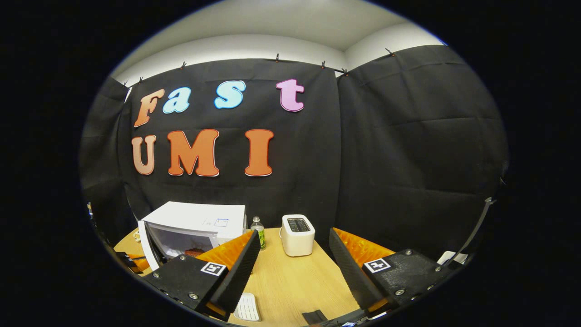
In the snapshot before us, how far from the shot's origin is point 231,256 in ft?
0.29

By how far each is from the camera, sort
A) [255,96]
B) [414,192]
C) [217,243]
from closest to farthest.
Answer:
[217,243] < [414,192] < [255,96]

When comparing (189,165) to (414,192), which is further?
(189,165)

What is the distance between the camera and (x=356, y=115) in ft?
2.94

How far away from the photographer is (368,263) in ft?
0.21

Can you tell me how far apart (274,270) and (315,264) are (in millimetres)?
185

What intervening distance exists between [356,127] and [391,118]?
28.7 cm

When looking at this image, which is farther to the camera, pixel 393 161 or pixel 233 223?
pixel 393 161

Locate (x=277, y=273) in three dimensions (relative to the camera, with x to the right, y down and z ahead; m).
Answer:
(-0.054, 0.494, 0.441)

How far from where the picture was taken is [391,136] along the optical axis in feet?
2.18

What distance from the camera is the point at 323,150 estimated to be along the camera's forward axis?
93.7cm

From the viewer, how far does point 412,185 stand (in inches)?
21.15

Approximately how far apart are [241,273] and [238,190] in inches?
31.94

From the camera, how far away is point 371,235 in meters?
0.73

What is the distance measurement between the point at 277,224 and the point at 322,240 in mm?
428

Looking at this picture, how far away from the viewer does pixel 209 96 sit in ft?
2.32

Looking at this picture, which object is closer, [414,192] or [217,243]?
[217,243]

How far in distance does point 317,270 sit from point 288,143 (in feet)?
2.63

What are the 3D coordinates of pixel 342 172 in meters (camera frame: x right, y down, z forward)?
(0.382, 0.049, 1.022)

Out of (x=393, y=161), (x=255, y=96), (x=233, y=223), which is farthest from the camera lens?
(x=255, y=96)

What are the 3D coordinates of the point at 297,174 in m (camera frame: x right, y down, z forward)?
(0.043, 0.056, 0.926)

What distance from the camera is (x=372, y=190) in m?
0.77

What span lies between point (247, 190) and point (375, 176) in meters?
0.79
